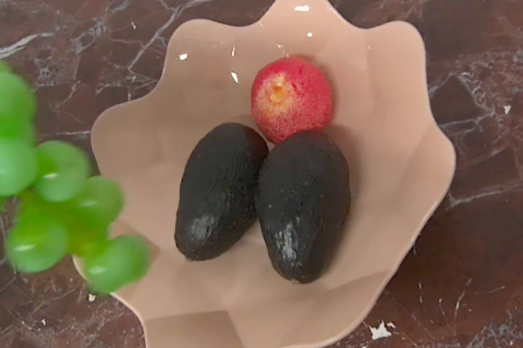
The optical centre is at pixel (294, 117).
Operator: From the gripper camera's point of view, where exactly is the small red apple? Please answer with x, y, z in cm using the axes x right, y down, z forward.
Robot: 0.8, -1.6, 33.6
Operator: Where is the blackish avocado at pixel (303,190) located with respect to the camera? Answer as x, y, z in cm, with axes x right, y down, z forward.
Robot: 1.3, 3.4, 29.8
